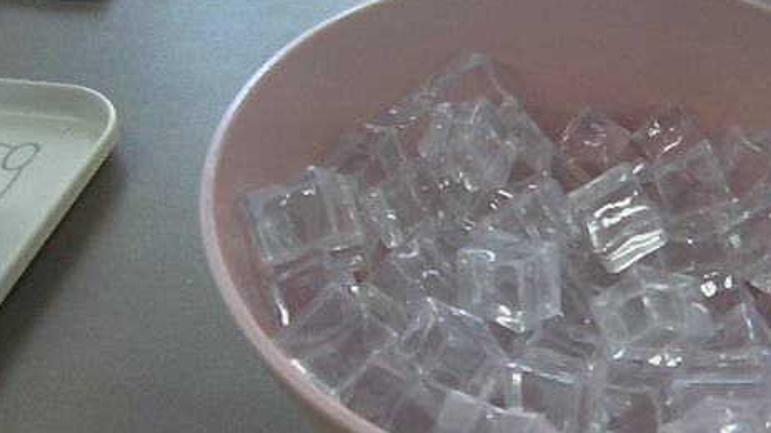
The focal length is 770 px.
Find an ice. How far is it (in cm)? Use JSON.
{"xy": [620, 220], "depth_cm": 24.3}
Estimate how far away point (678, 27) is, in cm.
26.5
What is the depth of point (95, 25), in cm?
41.4
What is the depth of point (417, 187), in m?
0.238
